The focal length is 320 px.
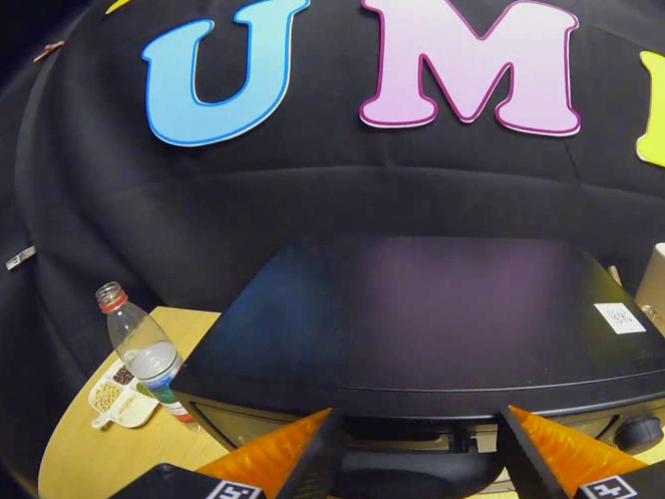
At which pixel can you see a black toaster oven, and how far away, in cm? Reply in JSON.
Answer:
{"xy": [434, 321], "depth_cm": 18.4}

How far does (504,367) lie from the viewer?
0.454 ft

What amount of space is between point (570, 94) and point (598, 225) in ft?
1.025

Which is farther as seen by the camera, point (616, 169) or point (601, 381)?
point (616, 169)

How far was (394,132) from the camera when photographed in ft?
1.600

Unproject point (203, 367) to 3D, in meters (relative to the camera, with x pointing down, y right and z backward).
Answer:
(0.076, -0.083, -0.171)

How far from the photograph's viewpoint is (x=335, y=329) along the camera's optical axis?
19.1 cm

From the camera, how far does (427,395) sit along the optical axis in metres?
0.134

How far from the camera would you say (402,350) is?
16.6 cm

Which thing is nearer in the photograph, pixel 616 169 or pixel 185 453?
pixel 185 453

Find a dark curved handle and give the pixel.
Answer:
(404, 482)

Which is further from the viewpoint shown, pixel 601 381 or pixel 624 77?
pixel 624 77

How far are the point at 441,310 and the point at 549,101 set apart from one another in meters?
0.490

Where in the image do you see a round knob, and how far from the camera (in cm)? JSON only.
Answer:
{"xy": [640, 433], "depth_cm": 8.6}

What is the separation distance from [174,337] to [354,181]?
0.494 meters

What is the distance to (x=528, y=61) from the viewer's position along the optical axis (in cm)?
37.6

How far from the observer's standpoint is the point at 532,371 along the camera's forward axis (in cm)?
13.1

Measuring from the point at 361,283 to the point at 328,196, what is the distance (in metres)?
0.349

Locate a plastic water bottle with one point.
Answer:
(145, 351)

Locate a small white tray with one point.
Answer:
(121,398)

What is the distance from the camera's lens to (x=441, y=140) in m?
0.480

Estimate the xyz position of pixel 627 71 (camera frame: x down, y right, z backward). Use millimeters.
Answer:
(-426, 501, -316)
